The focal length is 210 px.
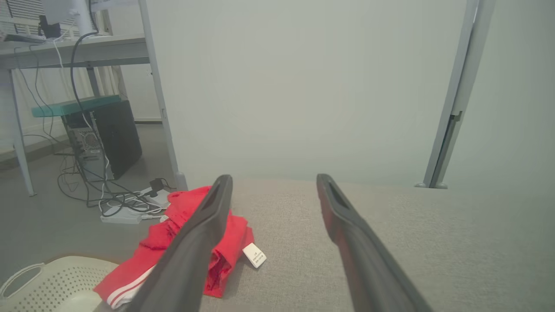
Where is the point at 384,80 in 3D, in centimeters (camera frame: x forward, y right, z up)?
(66.6, 34.1, 26.8)

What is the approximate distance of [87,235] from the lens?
3.102 feet

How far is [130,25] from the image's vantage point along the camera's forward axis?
246.7 centimetres

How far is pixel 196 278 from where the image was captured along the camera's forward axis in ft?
0.209

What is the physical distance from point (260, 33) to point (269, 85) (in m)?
0.159

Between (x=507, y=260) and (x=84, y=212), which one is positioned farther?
(x=84, y=212)

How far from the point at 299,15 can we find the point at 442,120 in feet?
1.880

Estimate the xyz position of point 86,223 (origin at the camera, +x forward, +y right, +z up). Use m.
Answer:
(1.024, -0.949, -0.290)

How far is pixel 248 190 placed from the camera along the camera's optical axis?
50.8 cm

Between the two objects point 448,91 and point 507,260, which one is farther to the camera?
point 448,91

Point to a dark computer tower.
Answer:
(108, 139)

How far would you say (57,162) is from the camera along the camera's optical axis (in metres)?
1.777

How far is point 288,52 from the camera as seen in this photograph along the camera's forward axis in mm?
675

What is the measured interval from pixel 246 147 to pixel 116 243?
27.89 inches

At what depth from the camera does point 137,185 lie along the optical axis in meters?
1.412

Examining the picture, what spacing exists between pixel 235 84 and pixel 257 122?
149mm

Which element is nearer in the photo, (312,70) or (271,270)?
(271,270)

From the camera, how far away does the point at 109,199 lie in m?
1.138
